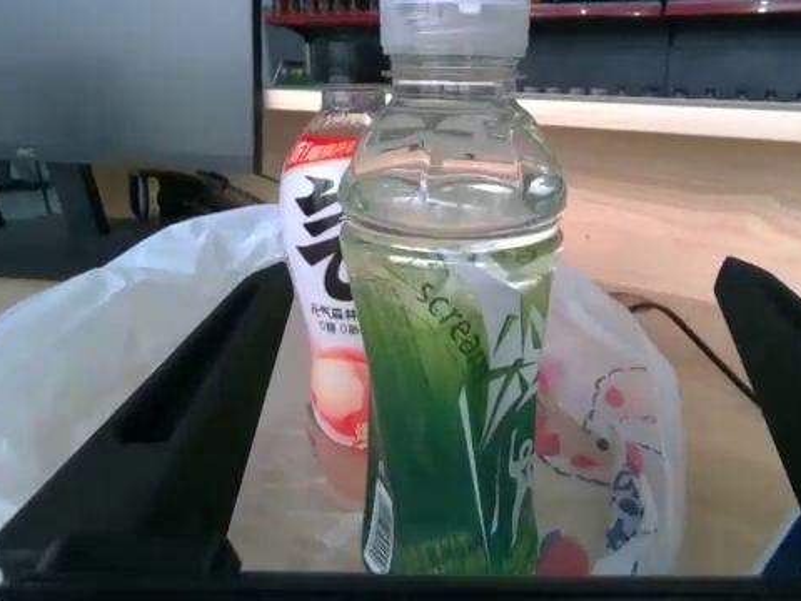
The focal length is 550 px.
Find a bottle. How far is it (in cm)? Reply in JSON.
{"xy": [321, 156], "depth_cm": 21.1}
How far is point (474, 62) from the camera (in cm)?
13.8
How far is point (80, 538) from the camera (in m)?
0.061
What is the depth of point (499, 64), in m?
0.139
